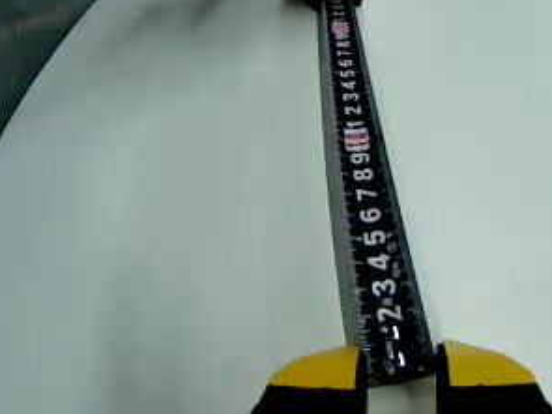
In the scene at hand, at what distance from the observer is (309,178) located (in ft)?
0.60

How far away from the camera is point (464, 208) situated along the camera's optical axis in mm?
157

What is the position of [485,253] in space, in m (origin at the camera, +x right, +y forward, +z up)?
(0.083, 0.144, -0.021)

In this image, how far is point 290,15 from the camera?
272mm

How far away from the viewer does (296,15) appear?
0.27 metres

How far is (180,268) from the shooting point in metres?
0.17

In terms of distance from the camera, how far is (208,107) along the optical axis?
0.23 meters

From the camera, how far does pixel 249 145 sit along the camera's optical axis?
8.00 inches

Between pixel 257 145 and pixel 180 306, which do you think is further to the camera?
pixel 257 145

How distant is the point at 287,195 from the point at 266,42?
0.427 feet

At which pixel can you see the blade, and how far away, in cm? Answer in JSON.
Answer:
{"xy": [365, 192], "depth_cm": 15.6}

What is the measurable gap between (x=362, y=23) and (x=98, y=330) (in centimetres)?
24.7

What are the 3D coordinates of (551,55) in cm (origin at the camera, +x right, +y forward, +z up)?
(17.8, 20.2, 10.1)

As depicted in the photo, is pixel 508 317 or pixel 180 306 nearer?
pixel 508 317

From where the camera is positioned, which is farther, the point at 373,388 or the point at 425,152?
the point at 425,152

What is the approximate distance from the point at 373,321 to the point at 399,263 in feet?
0.08

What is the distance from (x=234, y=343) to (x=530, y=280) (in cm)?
11.9

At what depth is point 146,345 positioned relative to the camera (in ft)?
0.51
